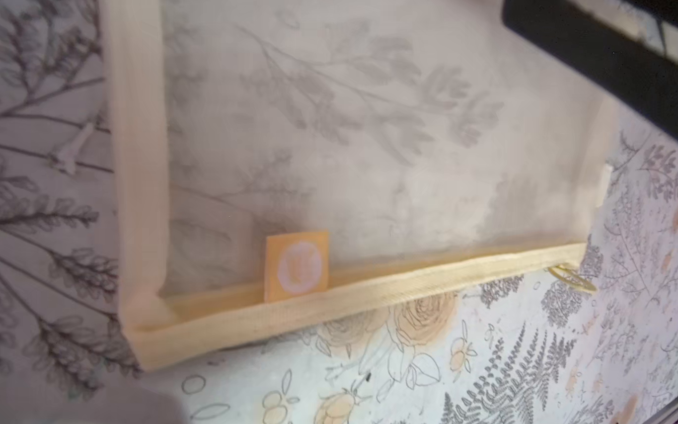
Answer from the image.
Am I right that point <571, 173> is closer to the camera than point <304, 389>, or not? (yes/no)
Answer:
no
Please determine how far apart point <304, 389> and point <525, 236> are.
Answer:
0.131 meters
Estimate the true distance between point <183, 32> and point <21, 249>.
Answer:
0.057 meters
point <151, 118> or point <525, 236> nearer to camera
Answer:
point <151, 118>
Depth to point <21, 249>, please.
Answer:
0.070 meters
